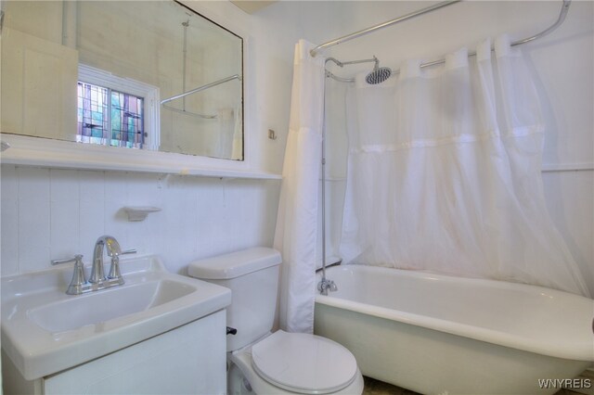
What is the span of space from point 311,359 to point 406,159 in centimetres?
140

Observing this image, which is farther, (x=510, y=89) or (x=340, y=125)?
(x=340, y=125)

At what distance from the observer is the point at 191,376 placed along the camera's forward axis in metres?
0.86

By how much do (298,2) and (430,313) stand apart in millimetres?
2335

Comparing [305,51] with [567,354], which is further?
[305,51]

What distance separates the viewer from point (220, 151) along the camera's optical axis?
1553 millimetres

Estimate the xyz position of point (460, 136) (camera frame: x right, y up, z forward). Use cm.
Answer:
(103, 38, 184)

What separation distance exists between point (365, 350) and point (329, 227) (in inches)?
41.6

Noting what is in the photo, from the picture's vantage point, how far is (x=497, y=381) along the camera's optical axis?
122cm

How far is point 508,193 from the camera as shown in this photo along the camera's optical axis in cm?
167

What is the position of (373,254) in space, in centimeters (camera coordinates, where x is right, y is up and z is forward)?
(57, -43, 218)

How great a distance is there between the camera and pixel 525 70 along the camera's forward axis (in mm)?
1723

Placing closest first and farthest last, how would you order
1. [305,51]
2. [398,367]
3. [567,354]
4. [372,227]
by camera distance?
[567,354] < [398,367] < [305,51] < [372,227]

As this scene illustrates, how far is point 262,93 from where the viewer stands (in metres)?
1.79

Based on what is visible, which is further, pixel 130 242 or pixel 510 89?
pixel 510 89

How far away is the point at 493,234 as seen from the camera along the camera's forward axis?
5.74 feet

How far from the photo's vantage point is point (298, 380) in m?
1.10

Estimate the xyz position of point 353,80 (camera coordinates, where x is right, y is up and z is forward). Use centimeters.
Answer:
(43, 91, 226)

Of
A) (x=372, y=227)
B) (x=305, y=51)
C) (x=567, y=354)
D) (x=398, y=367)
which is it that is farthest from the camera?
(x=372, y=227)

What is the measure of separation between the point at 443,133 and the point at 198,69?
60.7 inches

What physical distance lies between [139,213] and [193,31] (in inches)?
37.1

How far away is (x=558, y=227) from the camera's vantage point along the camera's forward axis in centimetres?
175

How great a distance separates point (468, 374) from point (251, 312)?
99 cm
